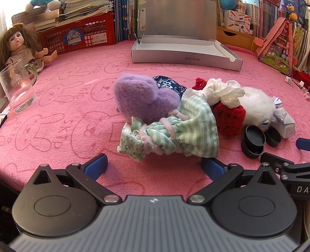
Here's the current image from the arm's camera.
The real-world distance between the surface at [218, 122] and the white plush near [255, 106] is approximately 6.6cm.
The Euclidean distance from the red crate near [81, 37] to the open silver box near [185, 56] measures 45.7cm.
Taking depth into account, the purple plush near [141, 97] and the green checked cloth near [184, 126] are 4.8cm apart.
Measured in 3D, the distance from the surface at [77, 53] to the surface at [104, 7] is 20.8cm.
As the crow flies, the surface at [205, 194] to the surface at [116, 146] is 12.4cm.
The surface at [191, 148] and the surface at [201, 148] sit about 0.9cm from each other.
